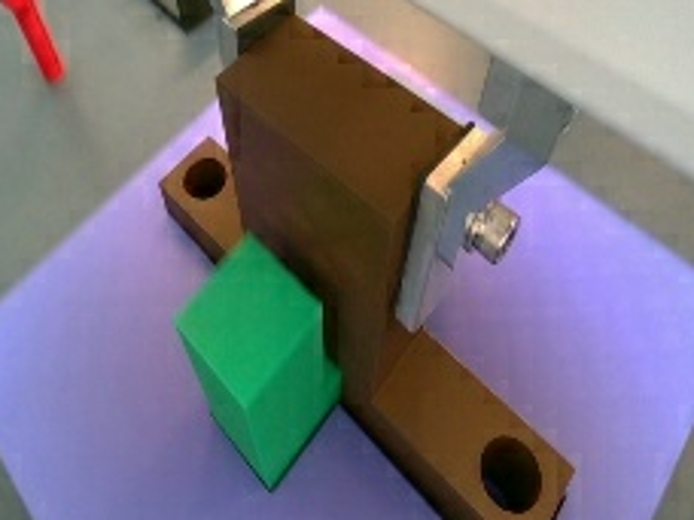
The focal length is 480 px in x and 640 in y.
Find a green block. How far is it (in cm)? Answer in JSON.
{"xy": [254, 336], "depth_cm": 13.1}
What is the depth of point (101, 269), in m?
0.21
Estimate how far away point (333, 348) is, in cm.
17.3
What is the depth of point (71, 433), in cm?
18.0
